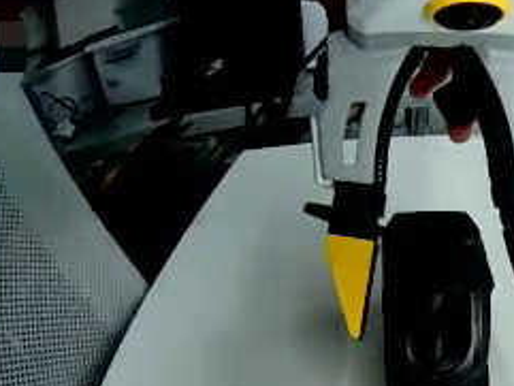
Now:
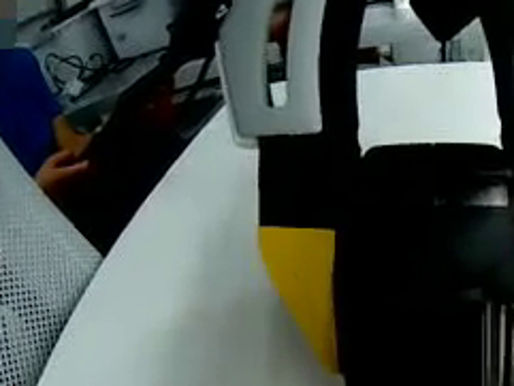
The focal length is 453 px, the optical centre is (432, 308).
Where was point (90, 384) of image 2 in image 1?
[152, 370]
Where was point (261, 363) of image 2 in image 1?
[295, 352]
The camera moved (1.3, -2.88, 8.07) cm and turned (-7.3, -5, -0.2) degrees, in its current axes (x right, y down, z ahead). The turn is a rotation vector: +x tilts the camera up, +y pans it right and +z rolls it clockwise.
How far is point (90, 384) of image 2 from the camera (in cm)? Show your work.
Same point in image 1: (152, 370)
Lens distortion: too large to triangulate
Depth by eye ≈ 16.0 cm
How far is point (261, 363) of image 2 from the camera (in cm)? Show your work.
Same point in image 1: (295, 352)
Lens distortion: too large to triangulate
Depth by eye ≈ 16.8 cm
